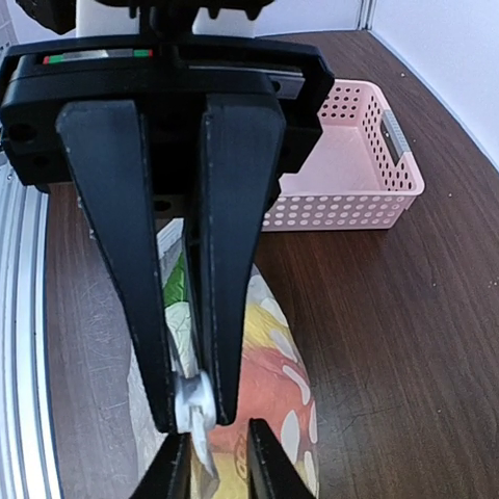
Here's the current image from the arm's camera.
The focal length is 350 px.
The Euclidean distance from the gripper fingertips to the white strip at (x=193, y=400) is 0.026 meters.
